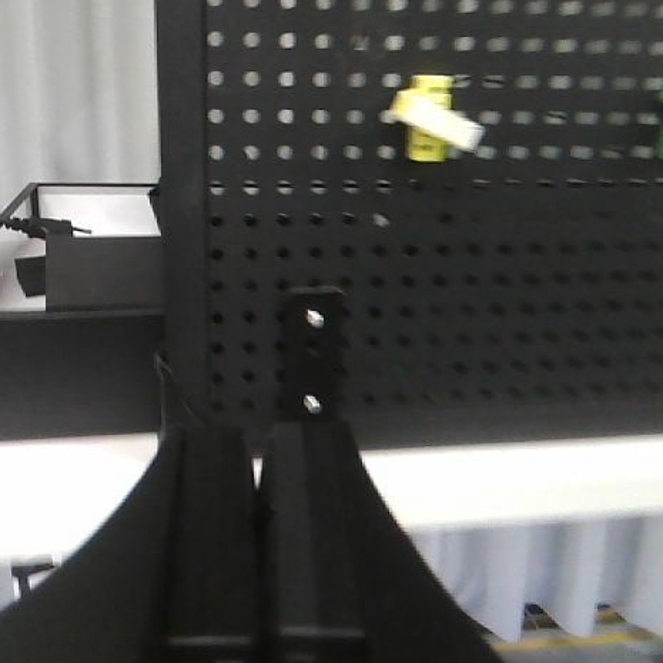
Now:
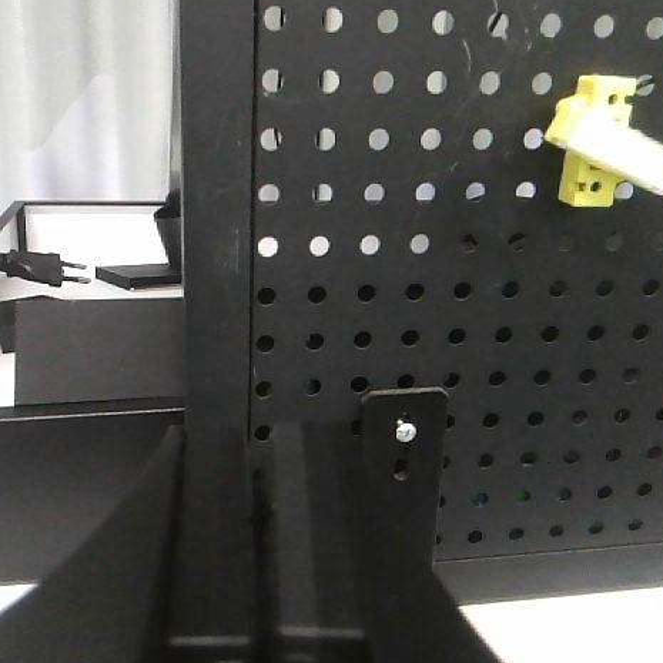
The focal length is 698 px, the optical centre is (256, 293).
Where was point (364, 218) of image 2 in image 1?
[280, 169]
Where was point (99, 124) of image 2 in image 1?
[100, 122]
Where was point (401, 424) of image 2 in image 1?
[312, 314]
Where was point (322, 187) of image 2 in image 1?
[251, 148]
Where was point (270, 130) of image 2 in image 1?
[215, 110]
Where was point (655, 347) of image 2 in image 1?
[485, 261]
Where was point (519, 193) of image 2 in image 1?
[381, 153]
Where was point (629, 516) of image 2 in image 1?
[480, 387]
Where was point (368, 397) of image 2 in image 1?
[289, 294]
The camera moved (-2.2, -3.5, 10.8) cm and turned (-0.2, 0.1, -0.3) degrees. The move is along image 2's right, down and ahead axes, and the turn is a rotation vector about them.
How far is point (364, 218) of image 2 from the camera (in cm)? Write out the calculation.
Same point in image 1: (280, 169)
Lens distortion: small
With the camera's turn undone = (280, 169) rotated by (0.2, -0.1, 0.3) degrees = (279, 167)
Shift in x = 279 - 364 = -85 px
Pixels from centre = 279 - 256 = 23 px
Depth = (focal length · move right - pixels from centre · move ahead) / shift = (698 · (-2.2) - 23 · 10.8) / (-85) = (-1535.6 - 248.4) / (-85) = -1784 / (-85) = 21.0 cm
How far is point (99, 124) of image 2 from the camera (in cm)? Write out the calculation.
Same point in image 1: (100, 122)
Lens distortion: small
With the camera's turn undone = (100, 122) rotated by (0.2, -0.1, 0.3) degrees = (99, 119)
Shift in y = 119 - 124 = -5 px, too small to triangulate
Depth ≈ 91.1 cm
